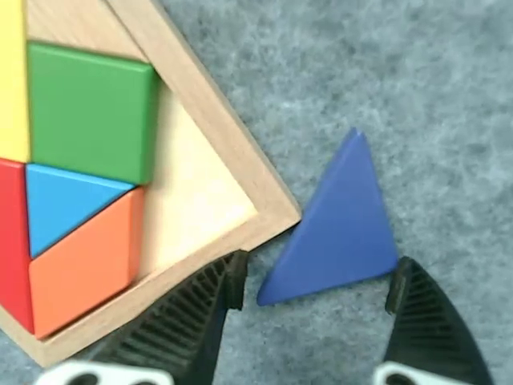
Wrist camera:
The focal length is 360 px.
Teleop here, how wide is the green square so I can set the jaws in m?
0.034 m.
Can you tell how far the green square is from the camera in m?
0.098 m.
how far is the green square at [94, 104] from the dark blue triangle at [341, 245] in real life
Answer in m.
0.078 m.
